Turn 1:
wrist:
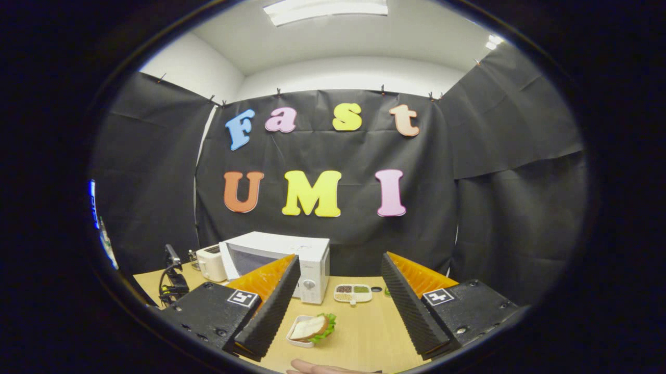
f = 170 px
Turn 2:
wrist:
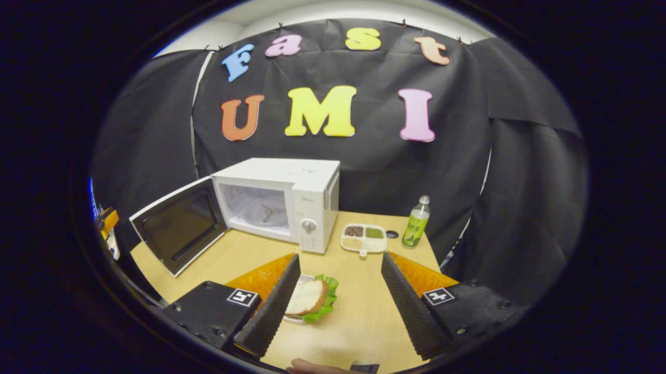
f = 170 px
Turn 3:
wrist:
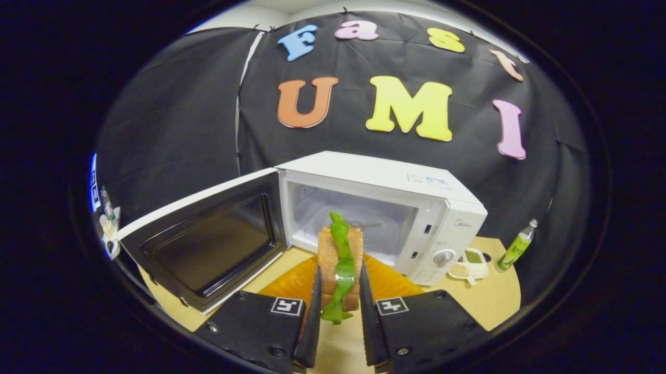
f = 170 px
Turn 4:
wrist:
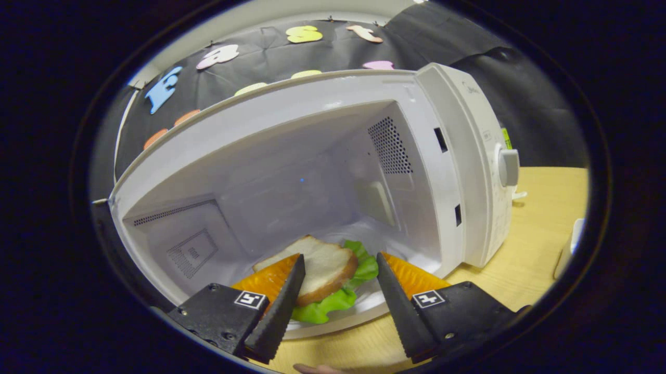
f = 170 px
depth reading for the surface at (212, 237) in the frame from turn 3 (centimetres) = 20.9
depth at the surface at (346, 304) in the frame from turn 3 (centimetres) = 9.6
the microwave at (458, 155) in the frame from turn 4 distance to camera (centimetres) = 11.1
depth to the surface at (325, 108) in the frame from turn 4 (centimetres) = 8.8
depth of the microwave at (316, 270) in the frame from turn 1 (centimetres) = 49.4
